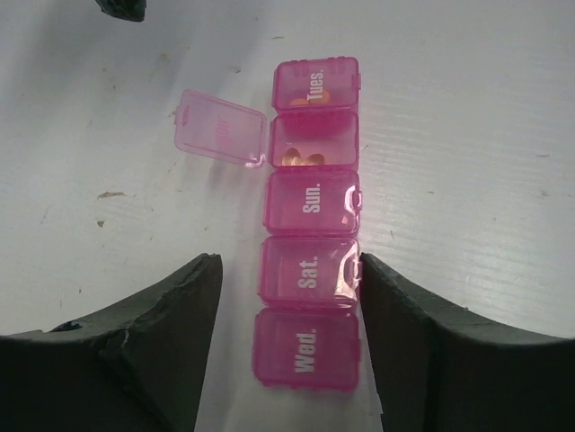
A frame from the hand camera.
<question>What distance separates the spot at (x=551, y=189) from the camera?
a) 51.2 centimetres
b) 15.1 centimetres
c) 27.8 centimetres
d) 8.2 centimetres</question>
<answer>b</answer>
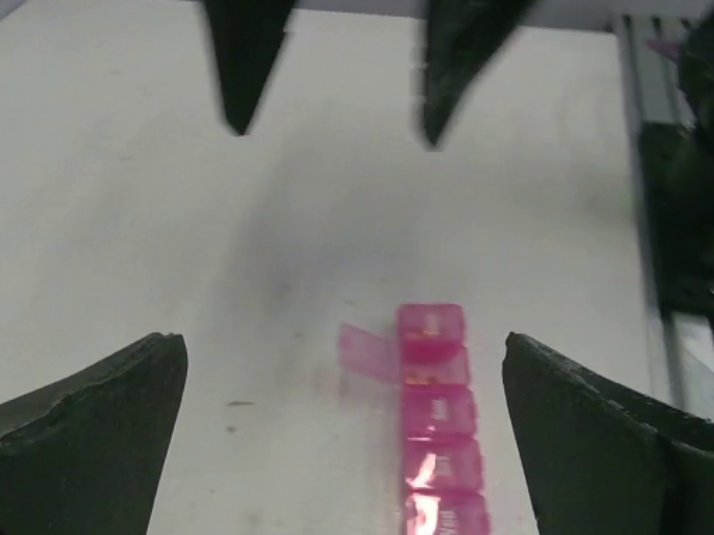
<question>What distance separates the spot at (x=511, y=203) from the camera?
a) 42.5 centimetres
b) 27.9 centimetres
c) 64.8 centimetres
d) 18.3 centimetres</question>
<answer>a</answer>
